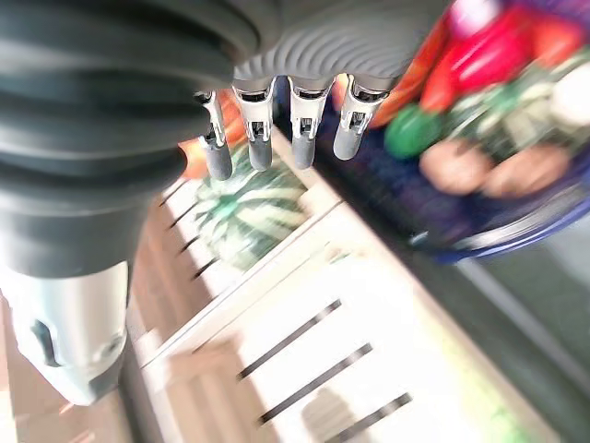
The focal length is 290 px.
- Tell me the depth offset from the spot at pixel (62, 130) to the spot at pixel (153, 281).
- My estimate is 559 mm.
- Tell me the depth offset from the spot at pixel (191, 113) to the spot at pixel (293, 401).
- My estimate is 455 mm.
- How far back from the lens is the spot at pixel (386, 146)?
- Around 552 mm.
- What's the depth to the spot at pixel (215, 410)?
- Estimated at 483 mm.
